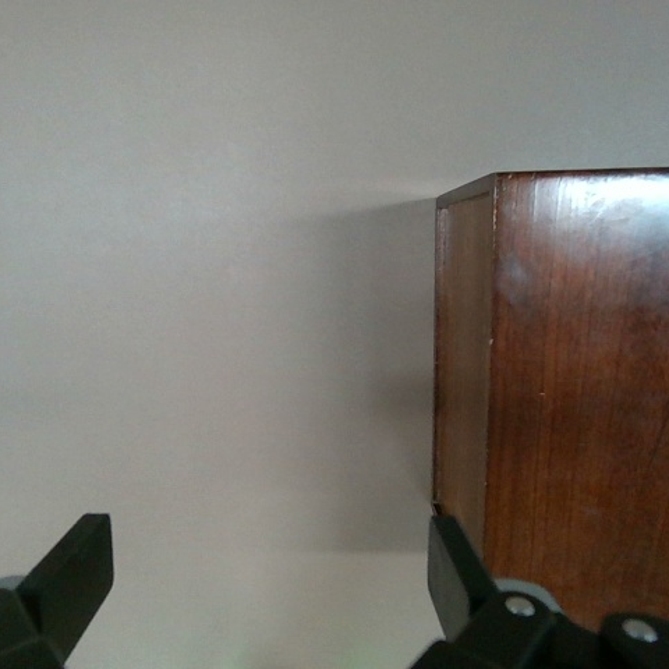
### How far away along the pointing direction is the box at column 606, row 390 from the gripper fingertips in inches?
About 8.4in.

### Left or right: which way must the jaws travel to line up with the box at column 606, row 390?
It's right for the box at column 606, row 390.

### How far is the box at column 606, row 390 displaced vertically from the end effector's aim, in the end effector frame in inches?
0.3in up in the wrist view.

